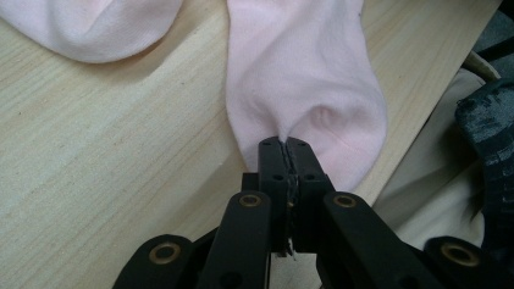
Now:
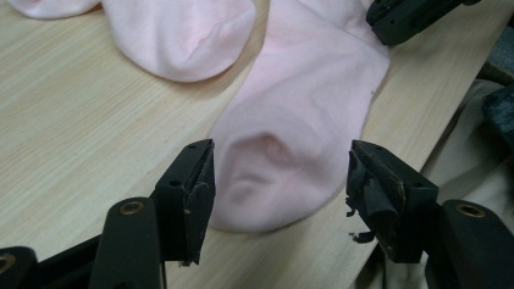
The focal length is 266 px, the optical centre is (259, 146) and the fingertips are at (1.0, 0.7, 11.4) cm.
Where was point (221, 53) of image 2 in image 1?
[140, 23]
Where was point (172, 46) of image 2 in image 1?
[66, 8]
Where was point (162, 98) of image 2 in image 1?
[60, 82]
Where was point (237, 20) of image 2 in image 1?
out of view
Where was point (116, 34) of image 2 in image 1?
out of view
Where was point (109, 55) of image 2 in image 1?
out of view
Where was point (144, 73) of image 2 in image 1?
[32, 44]
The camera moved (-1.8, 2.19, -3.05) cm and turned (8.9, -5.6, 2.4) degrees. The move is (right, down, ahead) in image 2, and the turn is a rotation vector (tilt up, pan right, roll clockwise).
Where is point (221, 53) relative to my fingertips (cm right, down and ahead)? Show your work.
In image 1: (140, 23)
Lens distortion: small
With the camera's turn undone = (140, 23) rotated by (-8.9, 5.6, -2.4) degrees = (172, 78)
Shift in x = 172 − 221 = -49 px
Pixels from centre = 172 − 259 = -87 px
Depth = (focal length × move right − pixels from centre × move ahead) / shift = (266 × (-1.8) − (-87) × (-3.05)) / (-49) = (-478.8 − 265.35) / (-49) = -744.15 / (-49) = 15.2 cm
Right of the camera = (x − centre x) × depth / focal length = (221 − 259) × 15.2 / 266 = -2.2 cm
Down from the camera = (y − centre y) × depth / focal length = (53 − 146) × 15.2 / 266 = -5.3 cm
From the fingertips = (right, down, depth) − fingertips = (-2.2, -5.3, 15.2) − (1.0, 0.7, 11.4) = (-3.2, -6.0, 3.8) cm
Between the fingers? no
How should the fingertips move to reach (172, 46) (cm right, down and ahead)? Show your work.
In image 1: (66, 8)
Lens distortion: small
With the camera's turn undone = (66, 8) rotated by (-8.9, 5.6, -2.4) degrees = (109, 70)
Shift in x = 109 − 172 = -63 px
Pixels from centre = 109 − 259 = -150 px
Depth = (focal length × move right − pixels from centre × move ahead) / shift = (266 × (-1.8) − (-150) × (-3.05)) / (-63) = (-478.8 − 457.5) / (-63) = -936.3 / (-63) = 14.9 cm
Right of the camera = (x − centre x) × depth / focal length = (172 − 259) × 14.9 / 266 = -4.9 cm
Down from the camera = (y − centre y) × depth / focal length = (46 − 146) × 14.9 / 266 = -5.6 cm
From the fingertips = (right, down, depth) − fingertips = (-4.9, -5.6, 14.9) − (1.0, 0.7, 11.4) = (-5.9, -6.3, 3.5) cm
Between the fingers? no
